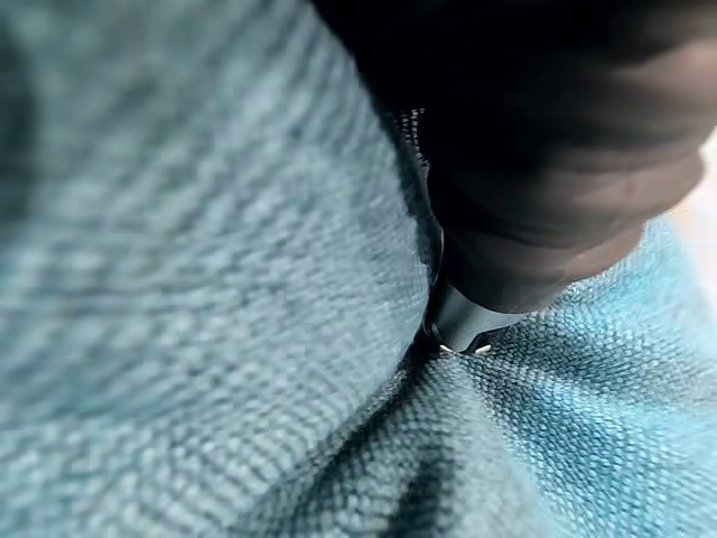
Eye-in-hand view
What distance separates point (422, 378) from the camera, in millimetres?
78 mm
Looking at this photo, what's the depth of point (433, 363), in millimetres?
83 mm
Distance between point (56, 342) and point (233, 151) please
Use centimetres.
2.8 cm
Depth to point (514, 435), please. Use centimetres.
8.0 cm
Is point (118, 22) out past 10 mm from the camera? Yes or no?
yes
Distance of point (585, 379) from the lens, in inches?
3.5 in
